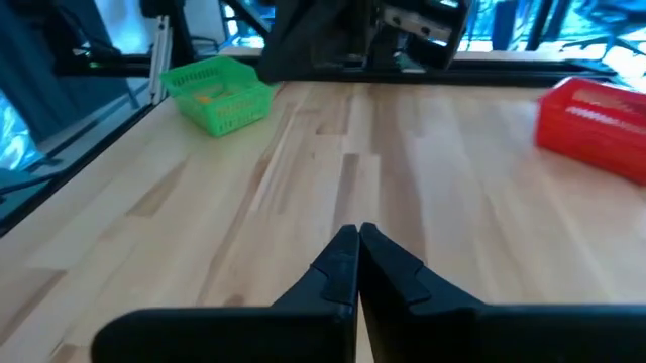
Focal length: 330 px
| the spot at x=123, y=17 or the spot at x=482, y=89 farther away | The spot at x=123, y=17 |
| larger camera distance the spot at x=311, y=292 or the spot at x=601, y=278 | The spot at x=601, y=278 |
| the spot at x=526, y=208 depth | 326 mm |
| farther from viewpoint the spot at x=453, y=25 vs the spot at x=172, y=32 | The spot at x=172, y=32 |
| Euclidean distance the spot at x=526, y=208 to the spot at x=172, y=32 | 595 mm |
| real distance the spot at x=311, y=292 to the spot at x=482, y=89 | 579 mm |
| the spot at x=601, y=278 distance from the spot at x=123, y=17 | 3423 mm |
